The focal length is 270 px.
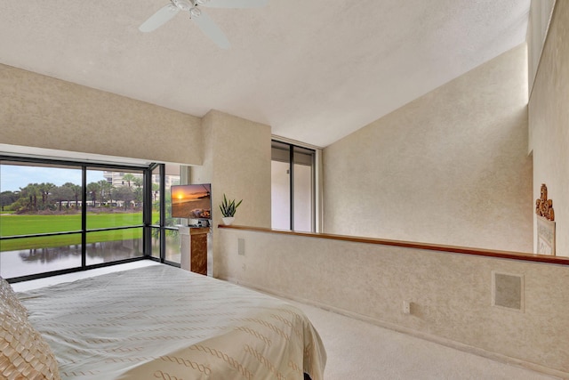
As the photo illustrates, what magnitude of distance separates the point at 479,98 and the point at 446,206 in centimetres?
201

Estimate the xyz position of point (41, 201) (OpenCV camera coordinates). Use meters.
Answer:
(-3.99, 0.19, 4.46)

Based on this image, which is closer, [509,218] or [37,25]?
[37,25]

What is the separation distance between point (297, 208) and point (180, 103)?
11.9 feet

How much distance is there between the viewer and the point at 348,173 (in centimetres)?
647

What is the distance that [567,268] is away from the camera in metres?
1.94

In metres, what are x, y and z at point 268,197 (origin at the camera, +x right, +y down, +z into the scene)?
(-0.31, 0.14, 5.34)

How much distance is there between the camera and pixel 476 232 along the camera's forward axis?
4.84 metres

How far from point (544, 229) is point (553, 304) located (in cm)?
146

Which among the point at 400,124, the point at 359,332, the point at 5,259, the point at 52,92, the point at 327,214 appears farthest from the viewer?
the point at 327,214

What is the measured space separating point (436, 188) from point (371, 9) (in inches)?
141

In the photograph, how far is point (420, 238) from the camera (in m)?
5.46

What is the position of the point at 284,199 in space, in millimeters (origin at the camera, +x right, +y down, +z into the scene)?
(10, 228, 6355)

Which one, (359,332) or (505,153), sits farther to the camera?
(505,153)

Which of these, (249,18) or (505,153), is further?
(505,153)

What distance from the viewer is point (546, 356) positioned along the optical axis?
2037 millimetres

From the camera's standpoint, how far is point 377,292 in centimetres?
284

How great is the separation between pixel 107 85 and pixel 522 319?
497 cm

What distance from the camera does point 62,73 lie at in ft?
10.4

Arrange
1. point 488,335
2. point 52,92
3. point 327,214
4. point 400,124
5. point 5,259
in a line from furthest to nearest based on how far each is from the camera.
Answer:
1. point 327,214
2. point 400,124
3. point 5,259
4. point 52,92
5. point 488,335

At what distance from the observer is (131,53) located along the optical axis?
3043 mm

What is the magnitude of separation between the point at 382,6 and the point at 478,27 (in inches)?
67.8

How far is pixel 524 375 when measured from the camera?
2043 mm
